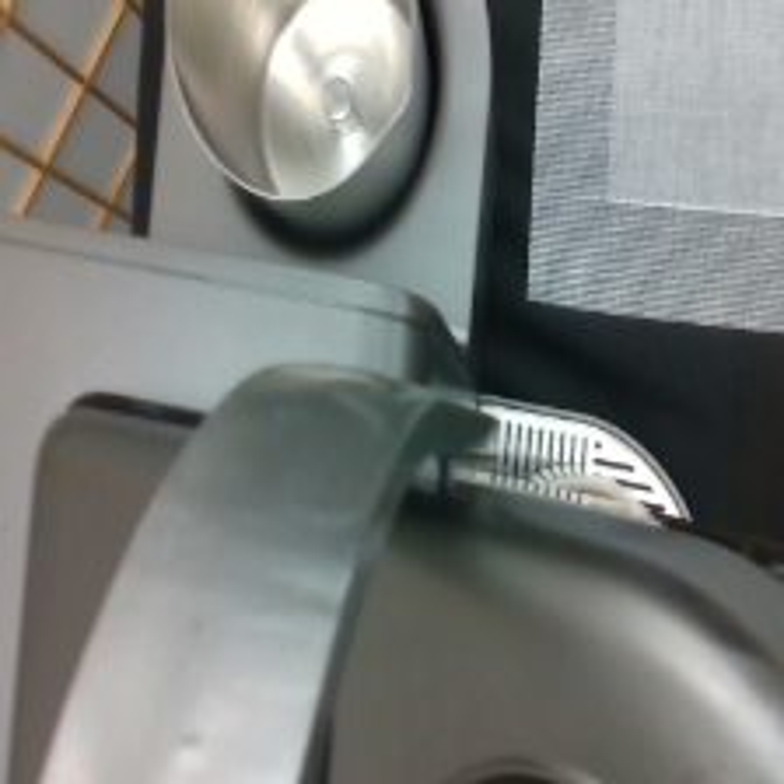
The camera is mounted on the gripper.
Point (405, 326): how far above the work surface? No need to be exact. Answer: 26 cm.
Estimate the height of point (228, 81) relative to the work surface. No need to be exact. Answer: 11 cm.
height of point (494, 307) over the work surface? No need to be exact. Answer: 0 cm.
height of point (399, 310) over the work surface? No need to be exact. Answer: 26 cm.
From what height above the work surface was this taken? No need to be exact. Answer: 48 cm.
